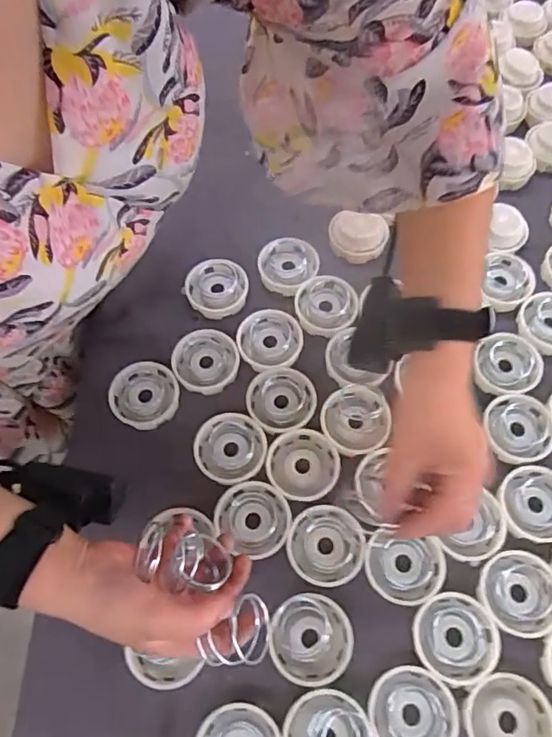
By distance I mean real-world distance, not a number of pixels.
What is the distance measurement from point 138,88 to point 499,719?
0.471 meters

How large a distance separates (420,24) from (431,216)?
10.7 cm

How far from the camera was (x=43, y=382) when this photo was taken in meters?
0.515

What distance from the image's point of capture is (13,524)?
33.4cm

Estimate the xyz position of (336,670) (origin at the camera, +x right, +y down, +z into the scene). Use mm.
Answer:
(46, 226, 418)

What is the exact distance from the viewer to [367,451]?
0.478 meters

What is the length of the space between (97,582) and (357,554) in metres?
0.213

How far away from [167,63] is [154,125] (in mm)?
34

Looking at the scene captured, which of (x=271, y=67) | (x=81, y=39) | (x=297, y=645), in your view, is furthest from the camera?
(x=297, y=645)

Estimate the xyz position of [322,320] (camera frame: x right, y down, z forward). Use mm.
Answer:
(46, -48, 552)

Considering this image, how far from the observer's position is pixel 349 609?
1.430ft

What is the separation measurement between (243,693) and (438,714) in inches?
5.58

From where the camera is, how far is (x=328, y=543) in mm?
455

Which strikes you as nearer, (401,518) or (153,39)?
(153,39)

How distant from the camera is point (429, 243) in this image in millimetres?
358

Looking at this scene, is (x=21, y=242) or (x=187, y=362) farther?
(x=187, y=362)

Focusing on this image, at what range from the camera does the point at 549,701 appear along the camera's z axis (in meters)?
0.400

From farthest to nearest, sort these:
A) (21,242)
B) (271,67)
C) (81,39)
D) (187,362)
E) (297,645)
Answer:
(187,362) > (297,645) > (271,67) > (21,242) > (81,39)

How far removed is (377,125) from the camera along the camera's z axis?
1.145 feet

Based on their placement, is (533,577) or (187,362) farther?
(187,362)

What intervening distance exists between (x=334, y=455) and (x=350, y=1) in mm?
334

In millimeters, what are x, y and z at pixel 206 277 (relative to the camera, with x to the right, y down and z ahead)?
(-71, -93, 569)

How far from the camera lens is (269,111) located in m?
0.392
